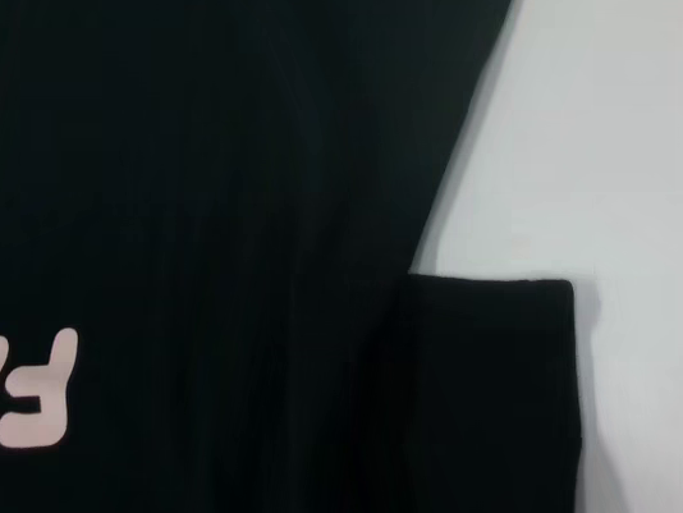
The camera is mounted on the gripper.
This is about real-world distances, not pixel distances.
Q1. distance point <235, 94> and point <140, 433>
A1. Somewhere around 5.6 in.

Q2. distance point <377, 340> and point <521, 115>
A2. Somewhere around 3.7 in.

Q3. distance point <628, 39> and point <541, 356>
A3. Somewhere around 4.5 in.

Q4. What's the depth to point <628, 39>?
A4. Roughly 10.4 in.

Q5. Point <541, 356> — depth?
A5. Estimated at 9.4 in.

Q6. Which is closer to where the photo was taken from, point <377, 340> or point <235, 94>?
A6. That would be point <377, 340>.

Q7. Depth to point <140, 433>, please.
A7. It's roughly 11.3 in from the lens.

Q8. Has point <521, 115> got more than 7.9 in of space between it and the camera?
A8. yes

